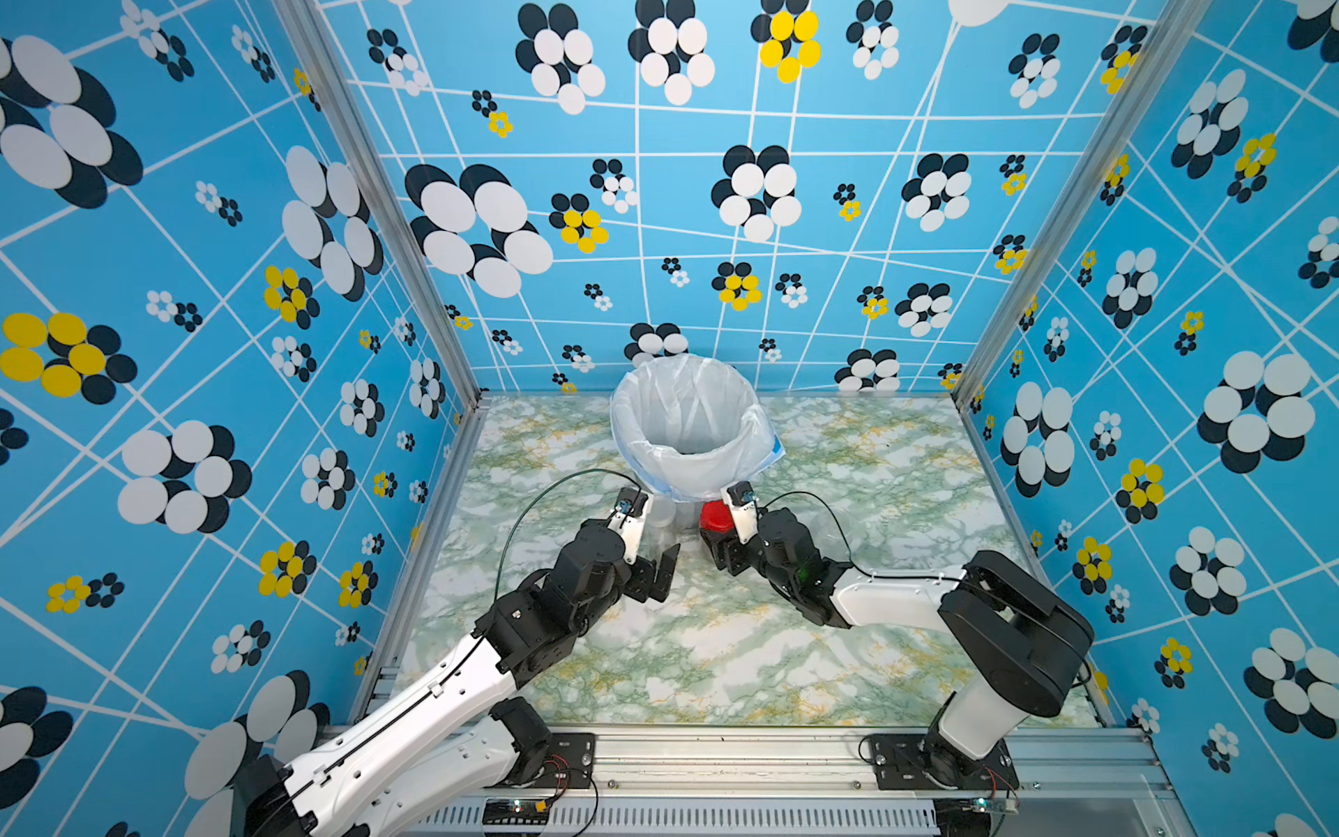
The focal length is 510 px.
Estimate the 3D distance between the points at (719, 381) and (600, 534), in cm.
43.2
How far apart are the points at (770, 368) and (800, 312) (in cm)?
16.5
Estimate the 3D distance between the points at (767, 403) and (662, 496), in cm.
47.4
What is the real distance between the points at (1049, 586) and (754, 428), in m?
0.66
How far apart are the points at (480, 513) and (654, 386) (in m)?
0.44
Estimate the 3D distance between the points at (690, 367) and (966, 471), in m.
0.64
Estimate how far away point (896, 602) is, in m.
0.57
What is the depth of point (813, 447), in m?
1.14
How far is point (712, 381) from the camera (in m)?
0.92
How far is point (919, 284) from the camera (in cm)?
104.3
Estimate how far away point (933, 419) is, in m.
1.18
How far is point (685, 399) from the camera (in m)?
0.97
